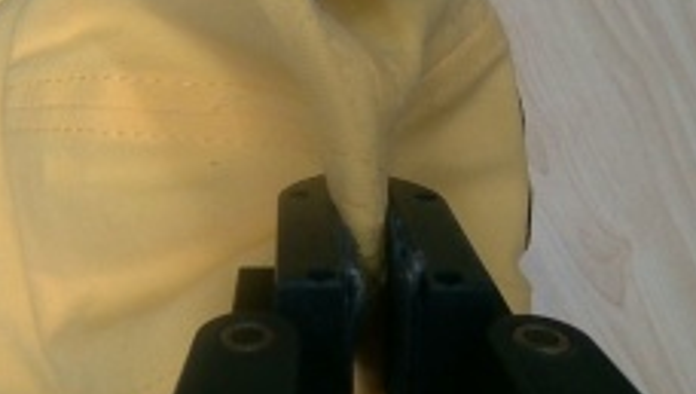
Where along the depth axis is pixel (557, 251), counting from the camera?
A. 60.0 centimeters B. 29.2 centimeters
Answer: B. 29.2 centimeters
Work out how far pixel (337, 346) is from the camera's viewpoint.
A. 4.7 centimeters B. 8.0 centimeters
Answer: B. 8.0 centimeters
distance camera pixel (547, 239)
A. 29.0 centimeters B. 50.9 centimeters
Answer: A. 29.0 centimeters
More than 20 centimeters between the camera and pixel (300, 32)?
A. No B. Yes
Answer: A. No
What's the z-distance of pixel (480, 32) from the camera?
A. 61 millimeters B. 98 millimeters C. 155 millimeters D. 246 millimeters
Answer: C. 155 millimeters
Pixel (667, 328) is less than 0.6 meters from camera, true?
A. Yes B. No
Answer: A. Yes
